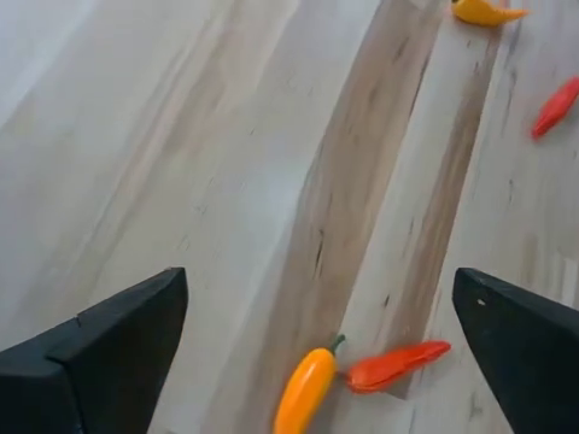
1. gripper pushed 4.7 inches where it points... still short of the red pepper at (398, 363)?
no
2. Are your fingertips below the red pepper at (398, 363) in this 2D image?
No.
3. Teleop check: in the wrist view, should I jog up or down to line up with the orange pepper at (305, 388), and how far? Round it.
You need 3 inches down.
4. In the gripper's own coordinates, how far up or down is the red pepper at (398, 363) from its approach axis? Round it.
3 inches down in the wrist view.
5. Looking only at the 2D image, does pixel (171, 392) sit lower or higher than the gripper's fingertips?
In the 2D image, pixel (171, 392) appears lower than the gripper's fingertips.
